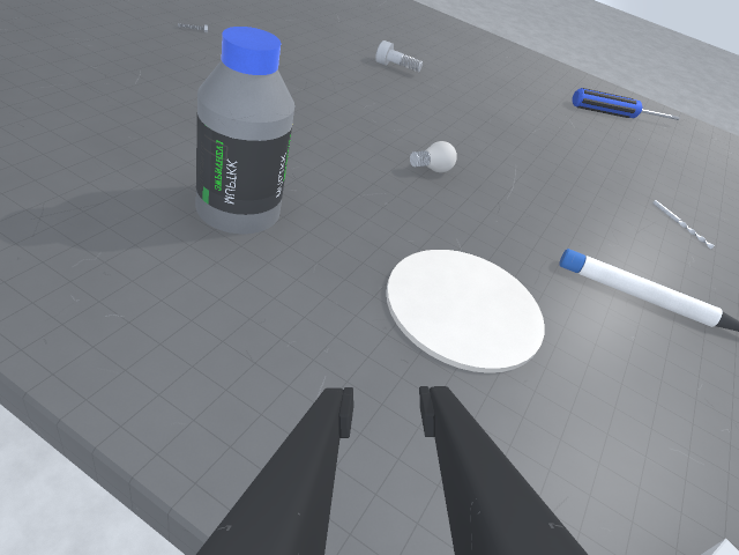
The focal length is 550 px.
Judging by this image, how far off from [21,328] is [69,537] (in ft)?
2.16

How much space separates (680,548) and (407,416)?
0.14 metres

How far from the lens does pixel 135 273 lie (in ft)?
0.98

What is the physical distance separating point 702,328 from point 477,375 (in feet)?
0.60

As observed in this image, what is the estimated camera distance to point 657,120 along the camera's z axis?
65.6 cm

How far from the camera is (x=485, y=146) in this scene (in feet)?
1.66

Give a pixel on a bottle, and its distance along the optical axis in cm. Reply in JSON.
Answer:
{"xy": [243, 134], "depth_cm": 29.7}

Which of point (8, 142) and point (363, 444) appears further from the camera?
point (8, 142)

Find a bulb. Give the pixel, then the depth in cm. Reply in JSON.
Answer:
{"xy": [435, 157], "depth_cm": 43.4}

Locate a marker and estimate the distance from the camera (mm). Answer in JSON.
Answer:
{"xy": [647, 290], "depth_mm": 376}

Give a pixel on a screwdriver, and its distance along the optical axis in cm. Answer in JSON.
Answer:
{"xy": [611, 104], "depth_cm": 62.0}

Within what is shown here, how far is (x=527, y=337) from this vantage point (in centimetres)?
32.5

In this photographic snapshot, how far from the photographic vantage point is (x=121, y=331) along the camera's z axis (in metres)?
0.27

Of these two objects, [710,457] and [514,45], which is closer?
[710,457]

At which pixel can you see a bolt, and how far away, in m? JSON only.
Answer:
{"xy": [395, 57], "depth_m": 0.582}

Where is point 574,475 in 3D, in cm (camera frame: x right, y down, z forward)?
(9.9, 9.5, 26.7)

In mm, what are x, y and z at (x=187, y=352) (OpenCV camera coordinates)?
(-89, 36, 270)

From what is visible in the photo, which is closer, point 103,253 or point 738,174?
point 103,253

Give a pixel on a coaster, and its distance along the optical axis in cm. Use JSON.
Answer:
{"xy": [464, 311], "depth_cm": 33.0}

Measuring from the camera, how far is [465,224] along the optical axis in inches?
15.94

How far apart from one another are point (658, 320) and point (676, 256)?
9.4 cm

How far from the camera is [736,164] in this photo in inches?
23.97

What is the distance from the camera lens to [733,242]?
47.6 centimetres
